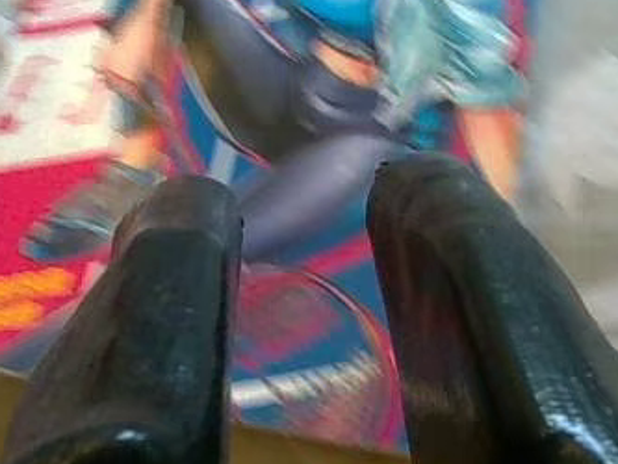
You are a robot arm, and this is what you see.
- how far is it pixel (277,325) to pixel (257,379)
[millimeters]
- 14 mm or so.
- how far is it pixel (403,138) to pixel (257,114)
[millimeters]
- 40 mm or so.
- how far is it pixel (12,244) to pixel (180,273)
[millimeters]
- 143 mm or so.
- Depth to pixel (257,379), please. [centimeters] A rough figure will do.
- 17 cm, roughly.
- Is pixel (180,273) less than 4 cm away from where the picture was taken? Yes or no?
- No.
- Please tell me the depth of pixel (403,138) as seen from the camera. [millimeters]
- 189 mm from the camera.
